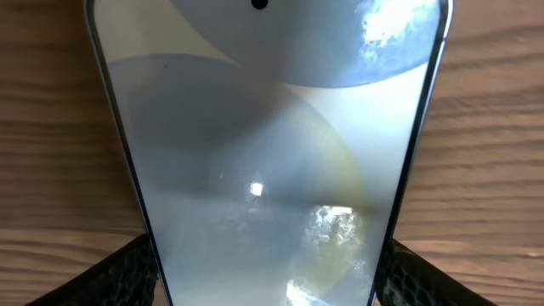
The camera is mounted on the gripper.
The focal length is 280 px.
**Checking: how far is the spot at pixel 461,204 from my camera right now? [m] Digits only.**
0.097

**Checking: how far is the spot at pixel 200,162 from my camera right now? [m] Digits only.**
0.075

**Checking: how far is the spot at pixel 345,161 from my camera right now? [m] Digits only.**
0.073

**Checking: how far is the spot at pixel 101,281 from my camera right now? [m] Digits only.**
0.064

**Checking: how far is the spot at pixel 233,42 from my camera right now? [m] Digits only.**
0.062

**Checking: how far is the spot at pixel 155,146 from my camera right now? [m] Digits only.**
0.074

